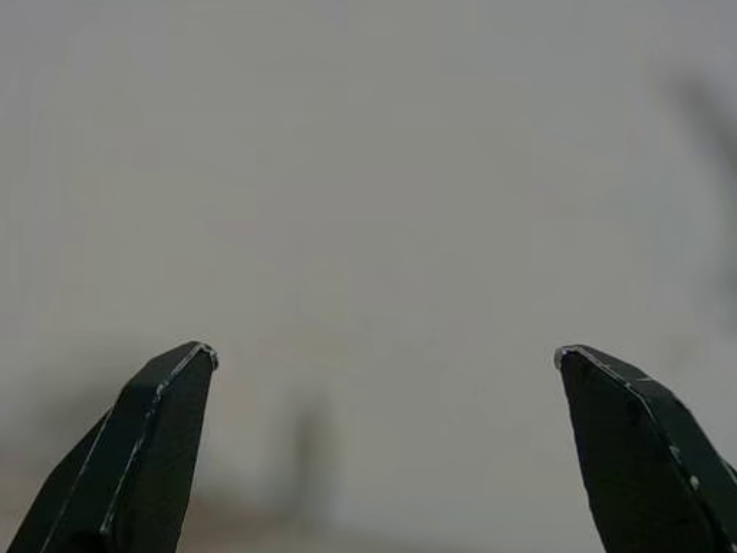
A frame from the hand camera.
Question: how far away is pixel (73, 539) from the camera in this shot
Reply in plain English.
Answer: That's 62 mm.

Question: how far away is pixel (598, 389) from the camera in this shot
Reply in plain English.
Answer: That's 95 mm.

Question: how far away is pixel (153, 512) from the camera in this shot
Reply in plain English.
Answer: That's 75 mm.

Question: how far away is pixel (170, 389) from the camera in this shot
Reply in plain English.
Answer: That's 83 mm.

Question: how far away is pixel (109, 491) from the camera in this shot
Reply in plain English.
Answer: That's 67 mm.

